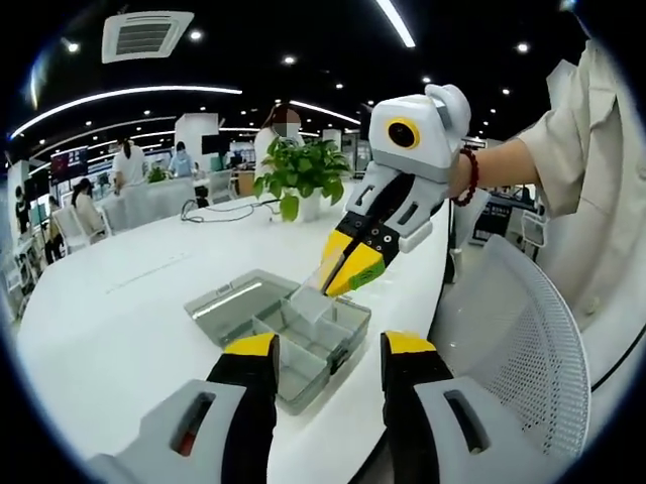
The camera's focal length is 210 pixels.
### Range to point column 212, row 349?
0.235 meters or so.

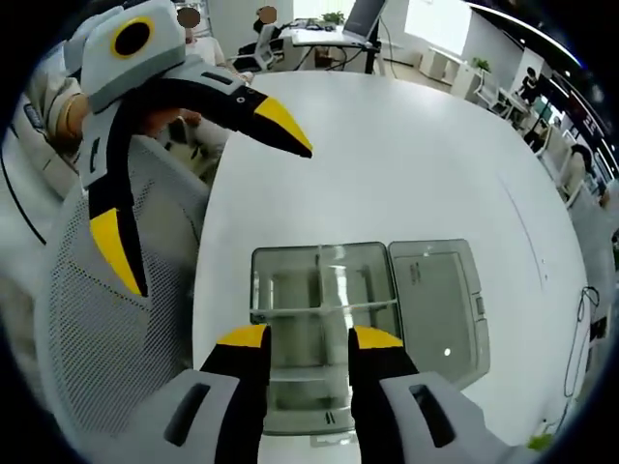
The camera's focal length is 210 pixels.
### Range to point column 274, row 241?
0.225 meters or so.

